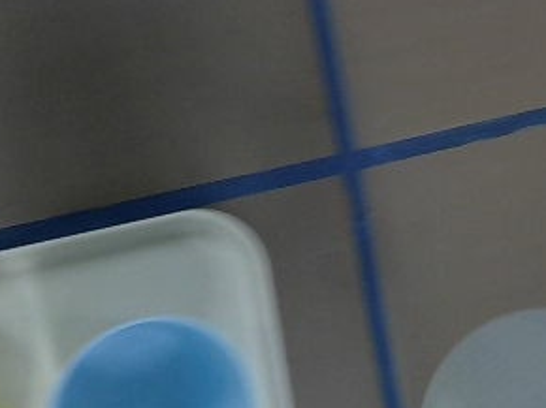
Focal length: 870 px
the surface at <127, 258> distance from viewpoint (centimetres):
43.4
the surface at <251, 149> distance from viewpoint (centimetres):
45.5
the surface at <194, 350> distance from viewpoint (centimetres):
41.2
the surface at <106, 376> distance from viewpoint (centimetres):
39.7
the surface at <10, 348> distance from viewpoint (centimetres):
41.0
